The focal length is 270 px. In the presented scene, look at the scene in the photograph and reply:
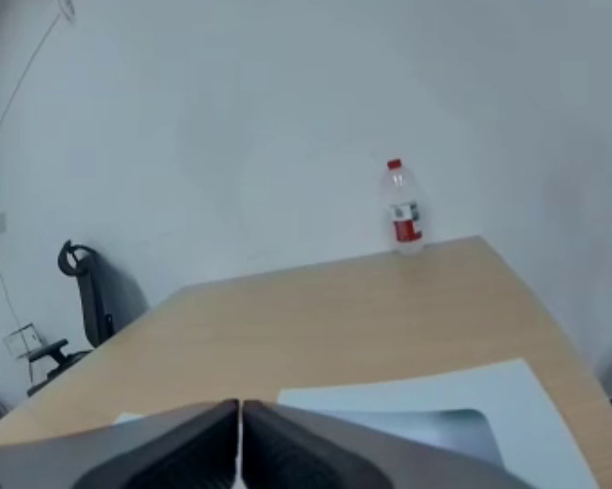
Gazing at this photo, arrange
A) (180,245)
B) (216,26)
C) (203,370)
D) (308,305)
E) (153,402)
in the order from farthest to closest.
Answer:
(180,245), (216,26), (308,305), (203,370), (153,402)

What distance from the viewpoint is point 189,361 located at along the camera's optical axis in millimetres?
469

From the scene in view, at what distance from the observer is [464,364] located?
0.315 m

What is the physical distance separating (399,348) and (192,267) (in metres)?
0.800

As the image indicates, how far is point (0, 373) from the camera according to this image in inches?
46.80

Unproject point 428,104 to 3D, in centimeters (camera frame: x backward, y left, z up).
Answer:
(-62.4, -30.4, 33.6)

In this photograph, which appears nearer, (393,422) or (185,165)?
(393,422)

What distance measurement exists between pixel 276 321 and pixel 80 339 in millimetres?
1684

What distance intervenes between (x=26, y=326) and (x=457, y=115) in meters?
2.833

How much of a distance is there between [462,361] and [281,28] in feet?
2.691

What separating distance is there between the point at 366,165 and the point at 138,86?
798 millimetres

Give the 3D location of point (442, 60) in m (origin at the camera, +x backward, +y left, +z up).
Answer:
(-0.581, -0.340, 0.433)

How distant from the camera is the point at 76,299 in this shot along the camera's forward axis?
1.227 metres

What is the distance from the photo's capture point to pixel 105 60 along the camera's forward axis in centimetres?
74.6

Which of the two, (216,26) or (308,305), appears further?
(216,26)

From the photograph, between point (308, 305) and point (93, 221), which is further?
point (93, 221)

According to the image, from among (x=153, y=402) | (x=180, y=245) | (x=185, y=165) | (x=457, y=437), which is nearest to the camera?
(x=457, y=437)

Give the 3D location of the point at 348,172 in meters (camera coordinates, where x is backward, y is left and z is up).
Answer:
(-0.726, -0.115, 0.188)

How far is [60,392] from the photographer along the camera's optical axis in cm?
41.6

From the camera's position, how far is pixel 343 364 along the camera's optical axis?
37.7 cm

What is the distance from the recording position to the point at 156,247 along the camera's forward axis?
96.4 centimetres

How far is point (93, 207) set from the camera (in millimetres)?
987

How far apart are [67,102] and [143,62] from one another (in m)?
0.496
